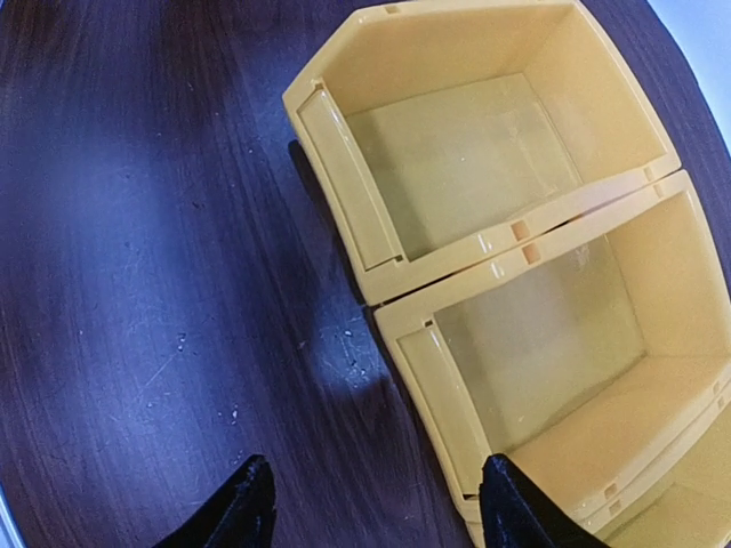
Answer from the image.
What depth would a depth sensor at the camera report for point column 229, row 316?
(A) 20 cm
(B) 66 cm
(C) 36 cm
(A) 20 cm
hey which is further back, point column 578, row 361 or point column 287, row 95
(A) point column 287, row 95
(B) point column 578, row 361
(B) point column 578, row 361
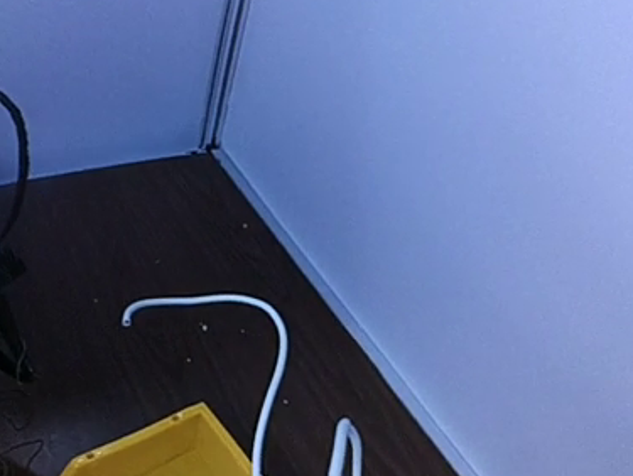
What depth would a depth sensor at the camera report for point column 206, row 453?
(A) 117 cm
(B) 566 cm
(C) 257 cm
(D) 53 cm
(D) 53 cm
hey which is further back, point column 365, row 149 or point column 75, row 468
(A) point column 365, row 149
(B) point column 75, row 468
(A) point column 365, row 149
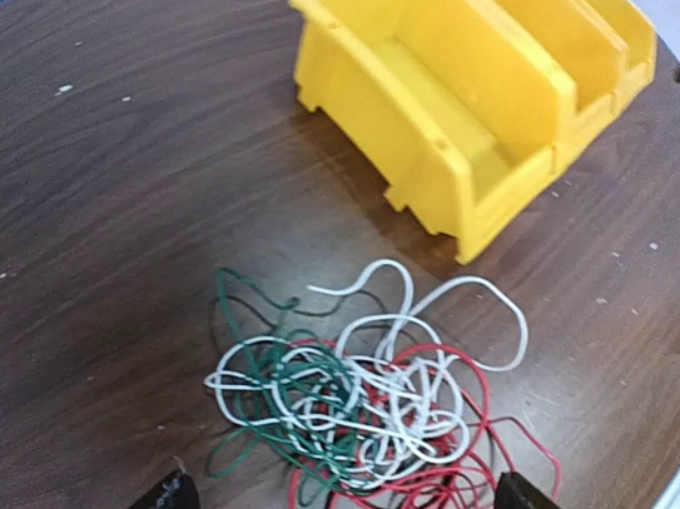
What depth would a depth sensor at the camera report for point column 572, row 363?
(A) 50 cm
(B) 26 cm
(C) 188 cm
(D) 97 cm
(B) 26 cm
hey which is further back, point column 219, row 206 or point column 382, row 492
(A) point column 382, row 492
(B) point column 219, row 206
(B) point column 219, row 206
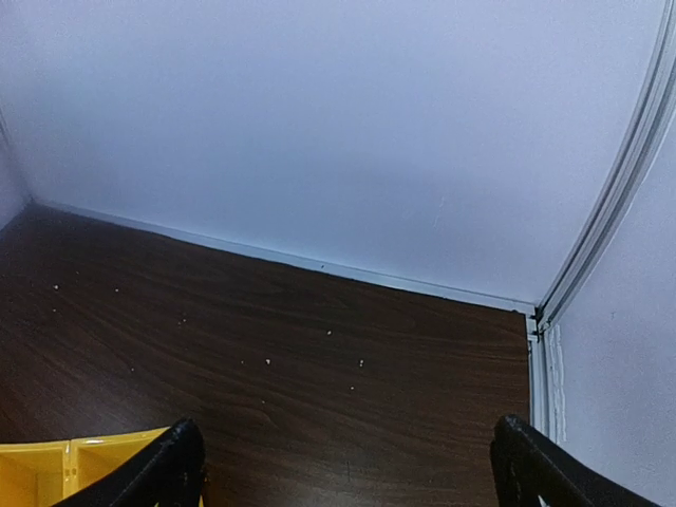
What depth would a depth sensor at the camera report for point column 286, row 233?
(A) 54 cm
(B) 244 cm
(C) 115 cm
(A) 54 cm
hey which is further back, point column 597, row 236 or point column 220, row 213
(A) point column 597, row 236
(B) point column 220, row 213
(B) point column 220, row 213
